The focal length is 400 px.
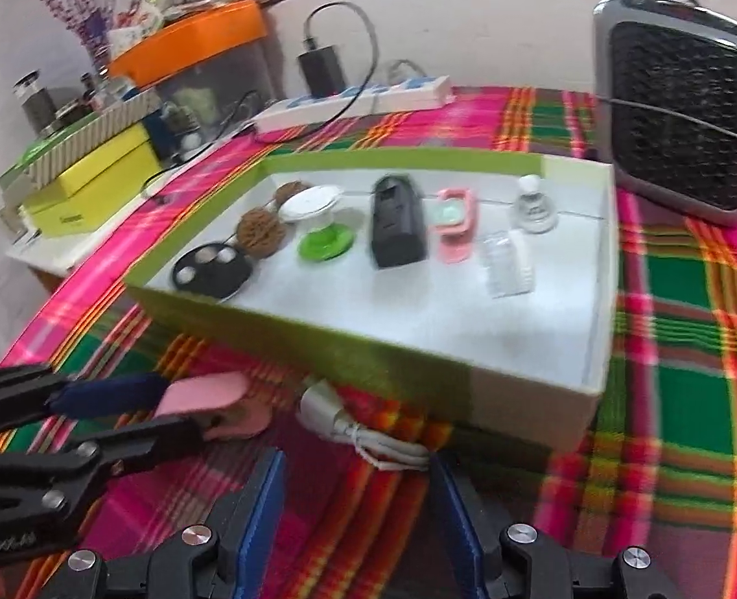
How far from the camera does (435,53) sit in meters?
0.503

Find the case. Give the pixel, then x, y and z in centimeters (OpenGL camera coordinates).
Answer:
[222,403], at (-5.3, -3.6, -13.3)

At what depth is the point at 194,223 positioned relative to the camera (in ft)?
0.799

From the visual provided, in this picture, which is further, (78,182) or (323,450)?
(78,182)

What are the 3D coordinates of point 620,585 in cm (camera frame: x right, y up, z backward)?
(5.1, -5.3, -5.2)

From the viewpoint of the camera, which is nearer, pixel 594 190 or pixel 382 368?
pixel 382 368

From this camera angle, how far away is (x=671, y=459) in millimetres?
99

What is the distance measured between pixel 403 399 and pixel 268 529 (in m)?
0.069

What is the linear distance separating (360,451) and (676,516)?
0.113m

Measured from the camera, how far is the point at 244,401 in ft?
0.462

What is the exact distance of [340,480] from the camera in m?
0.126

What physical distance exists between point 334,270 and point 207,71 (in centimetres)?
50.9

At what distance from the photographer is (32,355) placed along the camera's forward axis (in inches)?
10.03

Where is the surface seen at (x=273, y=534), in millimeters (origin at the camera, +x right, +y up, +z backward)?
(-24, -59, -86)

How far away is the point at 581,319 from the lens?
5.87 inches

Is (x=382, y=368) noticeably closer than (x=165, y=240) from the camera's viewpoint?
Yes

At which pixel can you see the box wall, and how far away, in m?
[358,364], 0.134 m

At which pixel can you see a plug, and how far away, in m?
[358, 429], 0.136 m

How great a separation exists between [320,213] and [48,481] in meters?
0.171

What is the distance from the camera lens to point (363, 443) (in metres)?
0.131
